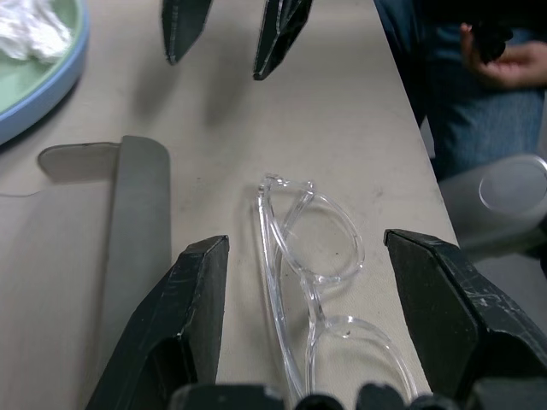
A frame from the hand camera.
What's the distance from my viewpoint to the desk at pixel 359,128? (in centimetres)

Approximately 19.5 centimetres

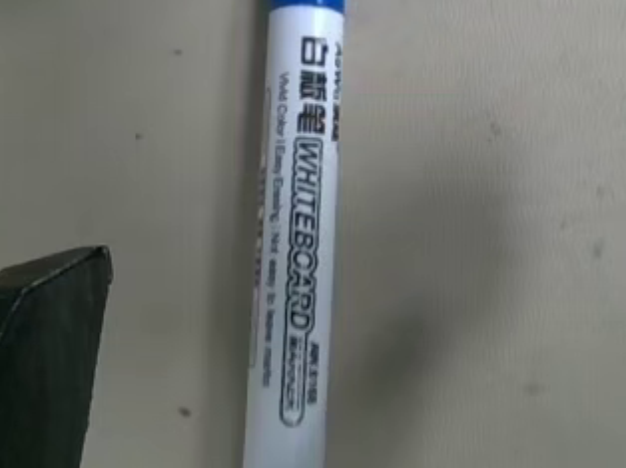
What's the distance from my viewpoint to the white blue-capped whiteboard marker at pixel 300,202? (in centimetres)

Approximately 13.1 centimetres

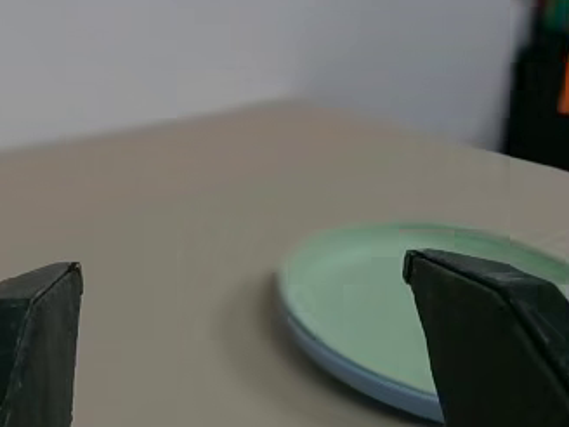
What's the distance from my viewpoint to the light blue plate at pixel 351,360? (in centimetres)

Approximately 34.3 centimetres

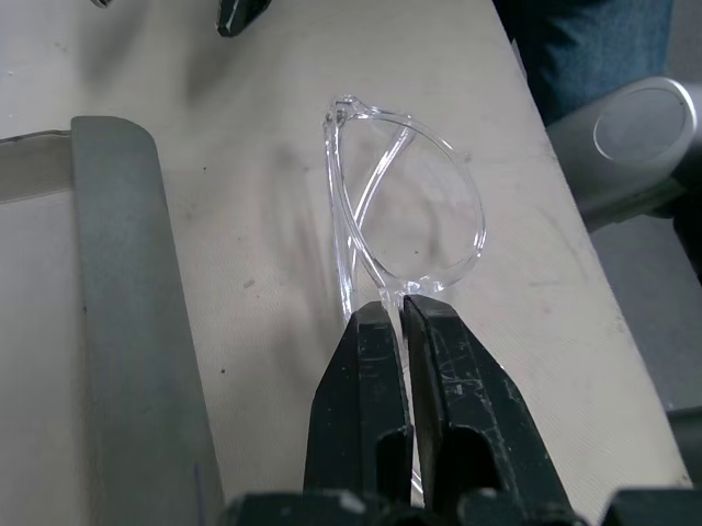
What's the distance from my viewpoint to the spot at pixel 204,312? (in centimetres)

Approximately 13.5 centimetres

